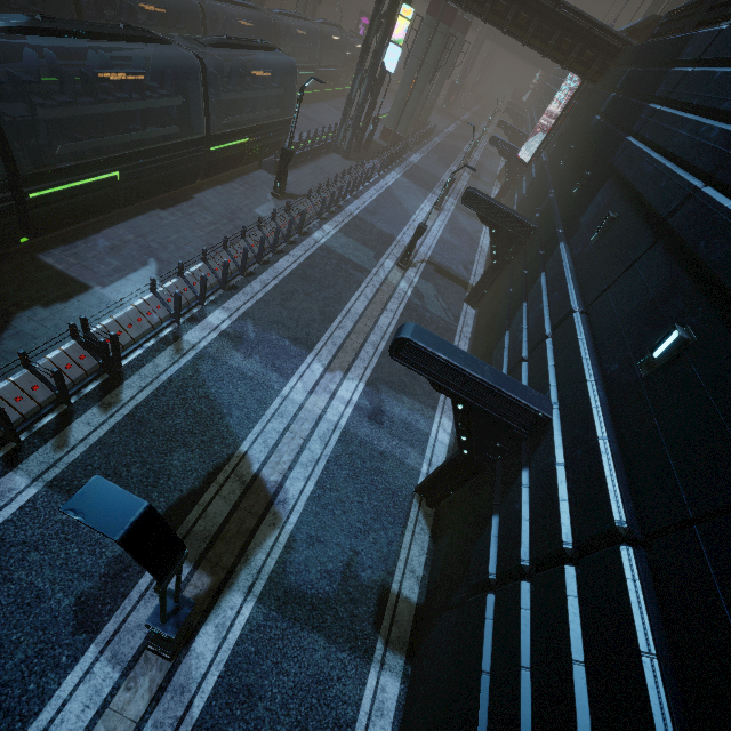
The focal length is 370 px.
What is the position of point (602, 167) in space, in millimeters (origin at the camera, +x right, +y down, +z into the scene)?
(8582, -7176, 13234)

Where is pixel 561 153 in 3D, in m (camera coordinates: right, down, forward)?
(11.16, -12.07, 20.83)

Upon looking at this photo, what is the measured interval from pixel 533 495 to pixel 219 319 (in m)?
10.6

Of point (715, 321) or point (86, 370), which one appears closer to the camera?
point (715, 321)

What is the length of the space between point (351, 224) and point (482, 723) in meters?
20.4

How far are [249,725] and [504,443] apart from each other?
23.5 ft

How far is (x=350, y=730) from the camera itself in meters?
6.96

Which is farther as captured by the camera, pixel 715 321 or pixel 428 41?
pixel 428 41

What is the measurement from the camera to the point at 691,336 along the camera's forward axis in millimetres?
5562

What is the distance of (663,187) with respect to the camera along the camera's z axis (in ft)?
26.8

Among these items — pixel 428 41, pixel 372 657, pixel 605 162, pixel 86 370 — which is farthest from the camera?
pixel 428 41

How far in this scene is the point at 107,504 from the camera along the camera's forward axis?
3.05m

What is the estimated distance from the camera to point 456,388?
7.77m

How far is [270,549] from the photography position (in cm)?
845

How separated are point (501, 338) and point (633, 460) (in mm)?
8038

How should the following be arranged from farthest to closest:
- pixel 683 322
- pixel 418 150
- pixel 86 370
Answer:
pixel 418 150 → pixel 86 370 → pixel 683 322

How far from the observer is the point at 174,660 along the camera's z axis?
6664mm

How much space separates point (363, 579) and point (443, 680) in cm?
260

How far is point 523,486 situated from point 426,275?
14.8 meters

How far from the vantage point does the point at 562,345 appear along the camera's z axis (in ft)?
28.5

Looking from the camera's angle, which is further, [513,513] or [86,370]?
[86,370]

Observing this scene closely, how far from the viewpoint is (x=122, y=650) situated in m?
6.52

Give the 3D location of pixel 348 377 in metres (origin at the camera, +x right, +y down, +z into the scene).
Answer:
(-0.59, 0.43, 12.96)
